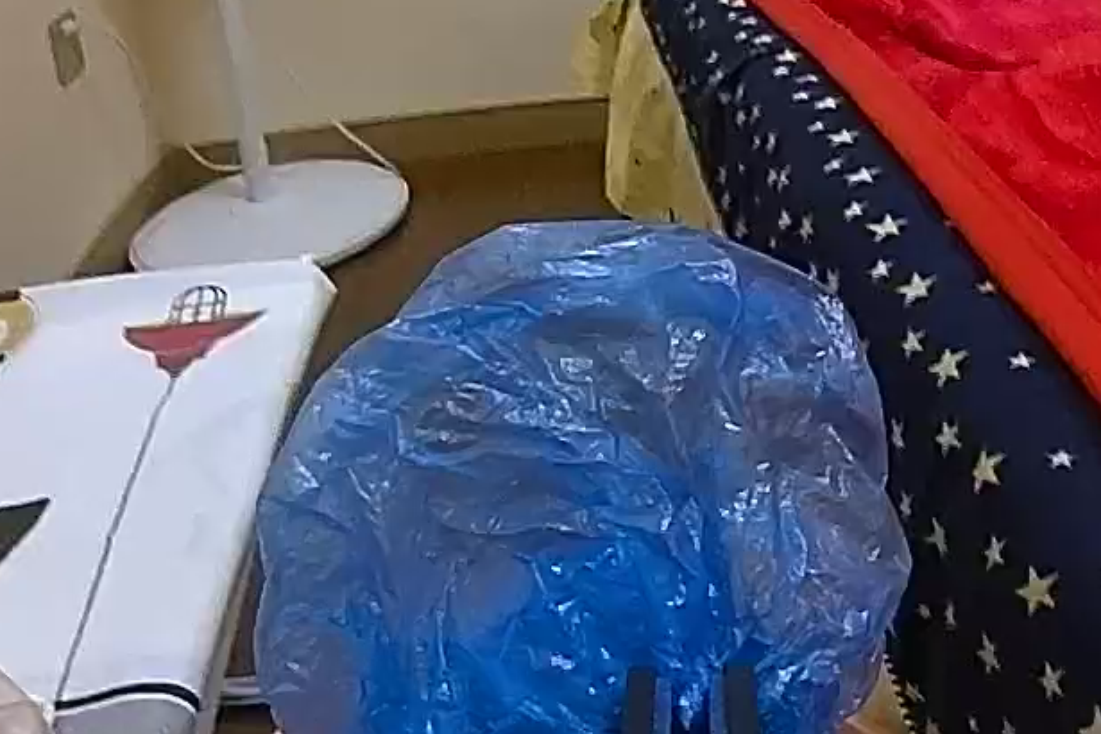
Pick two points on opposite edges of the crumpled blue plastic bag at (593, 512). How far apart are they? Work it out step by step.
Actual span ~ 8.4 cm
Edges: (261, 583), (886, 451)
Span in pixels = sqrt((886 - 261)**2 + (583 - 451)**2) = 639 px
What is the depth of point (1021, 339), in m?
0.290
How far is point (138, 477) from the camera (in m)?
0.433
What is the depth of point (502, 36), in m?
1.556
